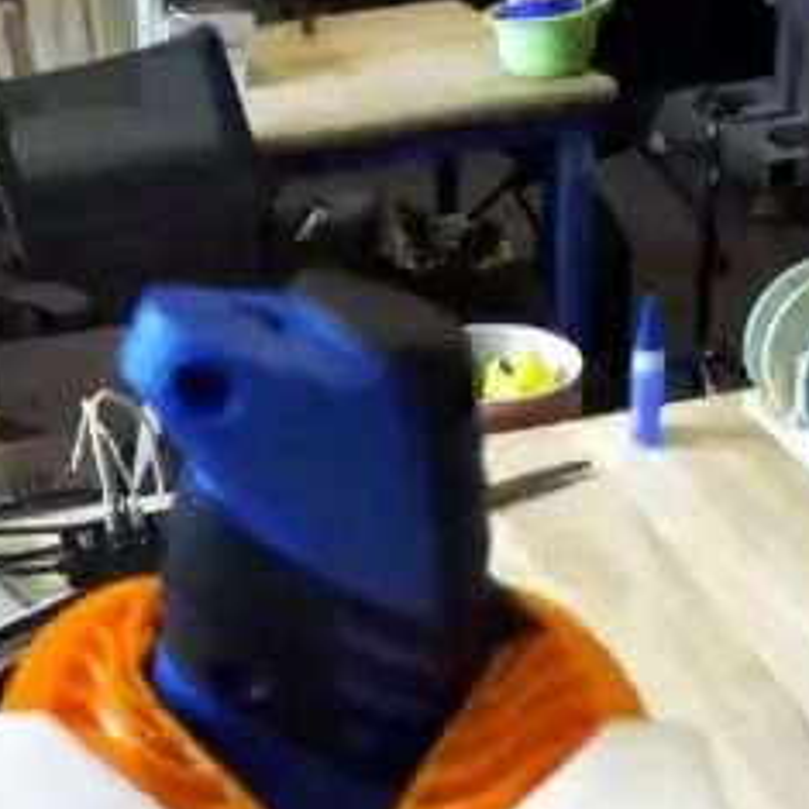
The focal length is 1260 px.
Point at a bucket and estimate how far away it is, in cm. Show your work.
Location: (549, 43)
Endpoints: (499, 47), (597, 27)
Size in the image = sqrt((597 - 499)^2 + (47 - 27)^2) = 100 px
True size: about 15.9 cm
Depth = focal length * true size / size in the image = 1260 * 15.9 / 100 = 200.3 cm
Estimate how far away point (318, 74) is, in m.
2.180
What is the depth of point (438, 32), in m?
2.336
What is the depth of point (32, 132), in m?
1.700
